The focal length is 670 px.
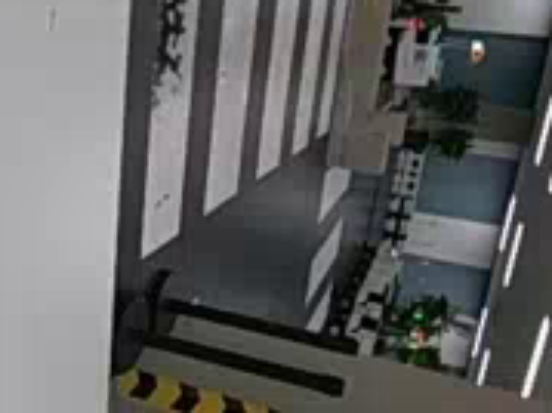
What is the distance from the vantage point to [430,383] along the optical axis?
10.130 ft

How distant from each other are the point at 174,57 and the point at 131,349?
121.0 centimetres

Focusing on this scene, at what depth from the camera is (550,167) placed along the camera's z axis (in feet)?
36.84

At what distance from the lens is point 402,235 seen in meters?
15.78

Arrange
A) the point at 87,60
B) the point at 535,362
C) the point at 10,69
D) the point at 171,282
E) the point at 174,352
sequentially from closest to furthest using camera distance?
the point at 10,69, the point at 87,60, the point at 174,352, the point at 171,282, the point at 535,362

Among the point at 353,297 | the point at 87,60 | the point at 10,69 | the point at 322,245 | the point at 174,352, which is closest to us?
the point at 10,69

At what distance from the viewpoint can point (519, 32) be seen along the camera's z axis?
1474.2cm

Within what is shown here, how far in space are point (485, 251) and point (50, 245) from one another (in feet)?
51.19

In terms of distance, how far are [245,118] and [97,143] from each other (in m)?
3.21

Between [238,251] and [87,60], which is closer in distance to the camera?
[87,60]

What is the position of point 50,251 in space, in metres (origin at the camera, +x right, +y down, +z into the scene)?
(-0.205, 0.040, 0.585)

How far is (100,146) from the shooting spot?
2.118 feet

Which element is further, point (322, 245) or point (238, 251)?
point (322, 245)

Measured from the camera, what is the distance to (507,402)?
9.914 ft

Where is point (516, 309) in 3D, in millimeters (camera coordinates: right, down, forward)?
(3628, 1615, 11033)

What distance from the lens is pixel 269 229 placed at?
4.96 metres

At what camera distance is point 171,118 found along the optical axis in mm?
2762

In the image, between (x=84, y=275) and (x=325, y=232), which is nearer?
(x=84, y=275)

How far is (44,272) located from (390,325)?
36.246 ft

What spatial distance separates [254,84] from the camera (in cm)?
387.3

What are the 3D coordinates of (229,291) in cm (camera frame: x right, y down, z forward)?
(-30.1, 53.3, 419.4)

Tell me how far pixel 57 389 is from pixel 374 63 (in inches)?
283.98

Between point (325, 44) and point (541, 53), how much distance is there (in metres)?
10.43
